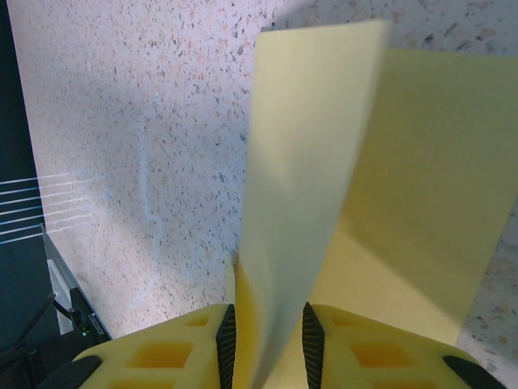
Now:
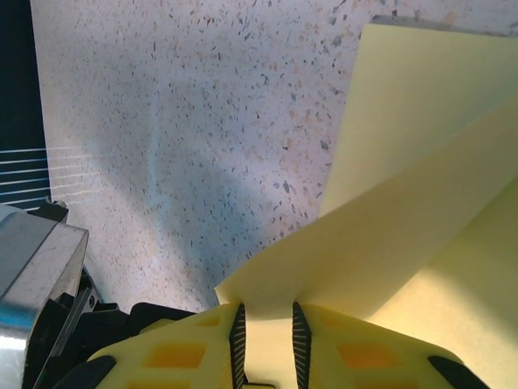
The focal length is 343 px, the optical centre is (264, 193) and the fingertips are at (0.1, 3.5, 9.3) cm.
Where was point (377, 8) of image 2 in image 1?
[262, 21]
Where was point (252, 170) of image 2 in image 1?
[195, 167]
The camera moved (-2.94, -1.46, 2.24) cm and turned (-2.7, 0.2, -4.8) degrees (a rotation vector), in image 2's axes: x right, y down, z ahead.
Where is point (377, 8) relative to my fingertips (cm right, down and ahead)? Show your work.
In image 1: (262, 21)
Lens distortion: small
Corrected for the turn = (262, 21) rotated by (2.7, -0.2, 4.8) degrees = (276, 1)
Parallax in x = 276 − 377 = -101 px
Pixels from centre = 276 − 264 = 12 px
Depth = (focal length × move right − pixels from centre × move ahead) / parallax = (343 × (-2.94) − 12 × 2.24) / (-101) = (-1008.42 − 26.88) / (-101) = -1035.3 / (-101) = 10.3 cm
Right of the camera = (x − centre x) × depth / focal length = (377 − 264) × 10.3 / 343 = 3.4 cm
Down from the camera = (y − centre y) × depth / focal length = (8 − 193) × 10.3 / 343 = -5.6 cm
From the fingertips = (right, down, depth) − fingertips = (3.4, -5.6, 10.3) − (0.1, 3.5, 9.3) = (3.3, -9.1, 1.0) cm
Between the fingers? no
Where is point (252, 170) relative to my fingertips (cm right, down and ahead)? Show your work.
In image 1: (195, 167)
Lens distortion: small
Corrected for the turn = (195, 167) rotated by (2.7, -0.2, 4.8) degrees = (197, 145)
Parallax in x = 197 − 252 = -55 px
Pixels from centre = 197 − 264 = -67 px
Depth = (focal length × move right − pixels from centre × move ahead) / parallax = (343 × (-2.94) − (-67) × 2.24) / (-55) = (-1008.42 − (-150.08)) / (-55) = -858.34 / (-55) = 15.6 cm
Right of the camera = (x − centre x) × depth / focal length = (252 − 264) × 15.6 / 343 = -0.5 cm
Down from the camera = (y − centre y) × depth / focal length = (170 − 193) × 15.6 / 343 = -1.0 cm
From the fingertips = (right, down, depth) − fingertips = (-0.5, -1.0, 15.6) − (0.1, 3.5, 9.3) = (-0.6, -4.5, 6.3) cm
Between the fingers? no
